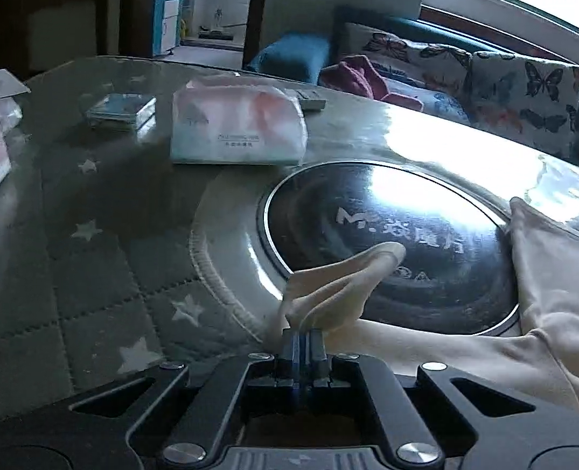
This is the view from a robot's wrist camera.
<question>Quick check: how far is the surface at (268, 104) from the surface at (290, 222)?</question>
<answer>0.111 m</answer>
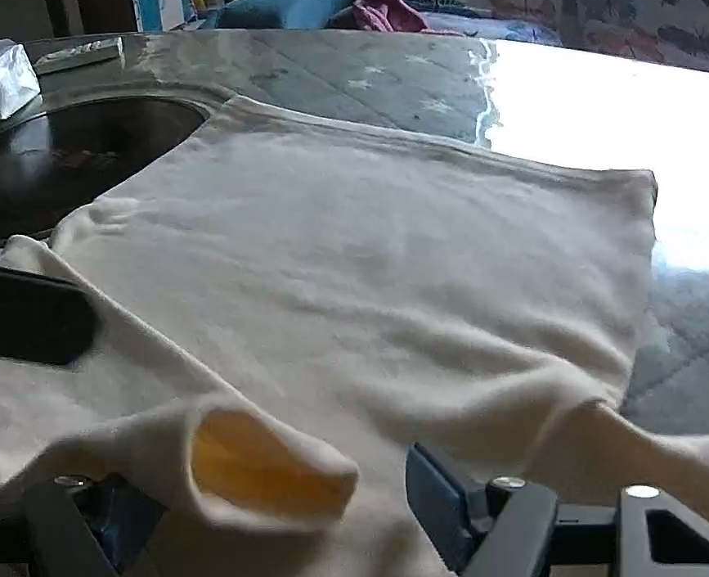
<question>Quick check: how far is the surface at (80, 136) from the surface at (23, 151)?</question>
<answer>0.048 m</answer>
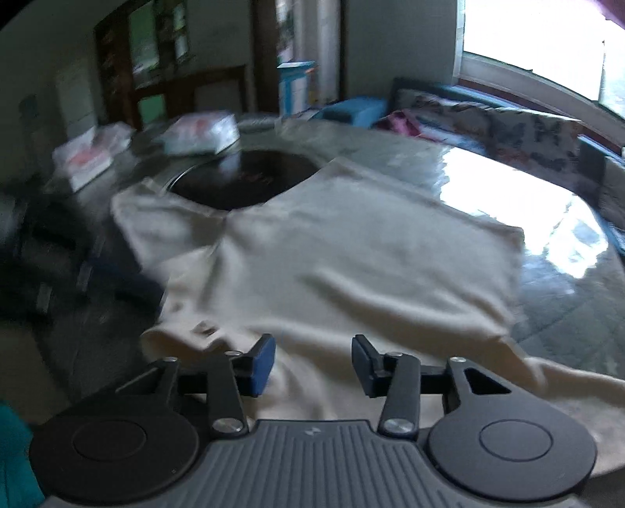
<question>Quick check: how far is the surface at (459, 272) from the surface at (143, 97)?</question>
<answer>2.972 m</answer>
